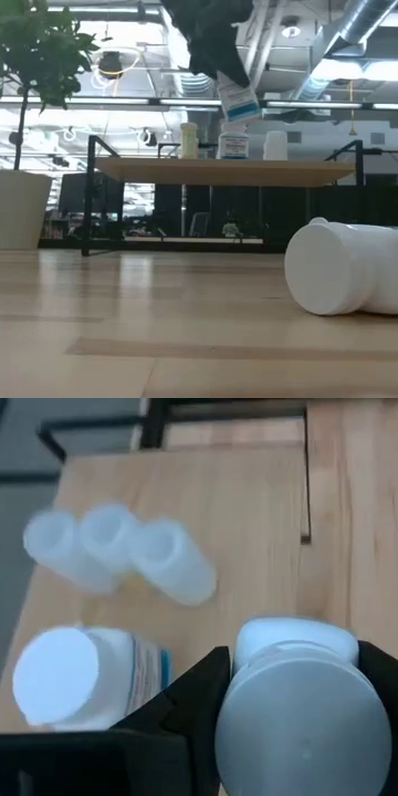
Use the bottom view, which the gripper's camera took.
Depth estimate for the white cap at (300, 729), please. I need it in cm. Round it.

7 centimeters from the camera.

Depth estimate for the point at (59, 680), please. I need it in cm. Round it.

15 centimeters from the camera.

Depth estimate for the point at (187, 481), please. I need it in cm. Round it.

28 centimeters from the camera.

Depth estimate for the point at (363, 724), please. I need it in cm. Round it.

7 centimeters from the camera.

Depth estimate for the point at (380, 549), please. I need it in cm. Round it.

36 centimeters from the camera.

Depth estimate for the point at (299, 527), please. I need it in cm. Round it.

24 centimeters from the camera.

